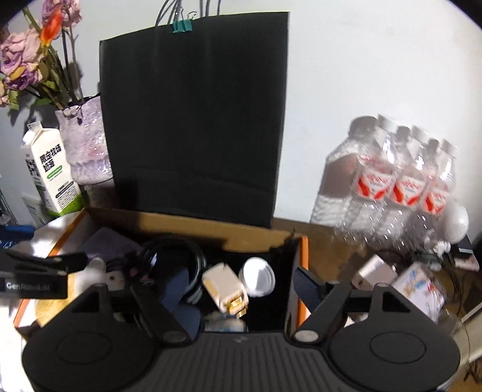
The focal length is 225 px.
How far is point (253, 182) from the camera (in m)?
0.261
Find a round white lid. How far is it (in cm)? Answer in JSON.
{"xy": [259, 277], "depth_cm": 23.6}
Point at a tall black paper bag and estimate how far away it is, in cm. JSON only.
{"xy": [193, 121], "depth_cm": 23.8}
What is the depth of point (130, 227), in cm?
28.7
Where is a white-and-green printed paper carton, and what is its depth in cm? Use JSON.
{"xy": [53, 175], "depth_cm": 30.5}
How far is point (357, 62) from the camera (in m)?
0.220
